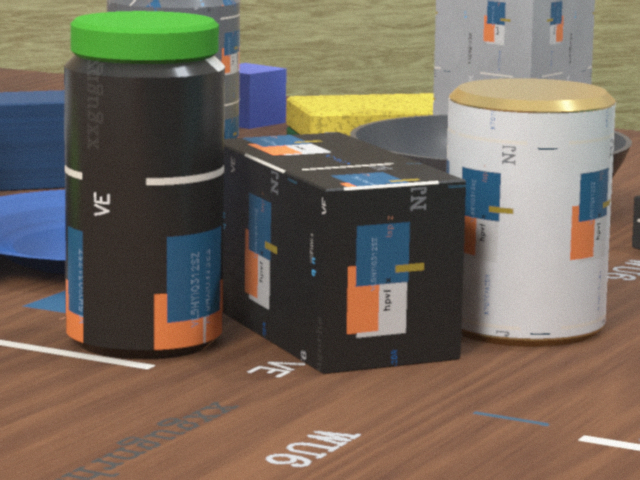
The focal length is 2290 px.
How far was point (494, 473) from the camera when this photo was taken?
33.02 inches

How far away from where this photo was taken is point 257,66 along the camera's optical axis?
158.9cm

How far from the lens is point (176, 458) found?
84.9 centimetres

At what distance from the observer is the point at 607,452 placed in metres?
0.866

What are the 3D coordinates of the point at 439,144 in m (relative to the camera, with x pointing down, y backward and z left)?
(-0.056, -1.336, -0.070)

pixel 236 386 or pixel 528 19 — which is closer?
pixel 236 386

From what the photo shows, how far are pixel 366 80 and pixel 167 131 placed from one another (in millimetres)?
2964

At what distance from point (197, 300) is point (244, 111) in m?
0.591

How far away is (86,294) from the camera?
3.211 ft

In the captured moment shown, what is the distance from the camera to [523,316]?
1.007 m

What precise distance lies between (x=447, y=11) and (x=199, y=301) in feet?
1.529

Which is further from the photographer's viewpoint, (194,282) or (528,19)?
(528,19)

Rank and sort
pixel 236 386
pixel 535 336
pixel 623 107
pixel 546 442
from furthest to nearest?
pixel 623 107
pixel 535 336
pixel 236 386
pixel 546 442

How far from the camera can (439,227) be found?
97.2 centimetres

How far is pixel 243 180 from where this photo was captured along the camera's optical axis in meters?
1.027

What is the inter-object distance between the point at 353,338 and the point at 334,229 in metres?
0.049

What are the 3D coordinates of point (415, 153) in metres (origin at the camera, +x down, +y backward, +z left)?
(-0.050, -1.327, -0.055)

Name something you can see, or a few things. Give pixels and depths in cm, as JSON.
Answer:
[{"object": "box", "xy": [343, 251], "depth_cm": 95.5}, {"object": "can", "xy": [533, 208], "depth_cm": 99.7}]
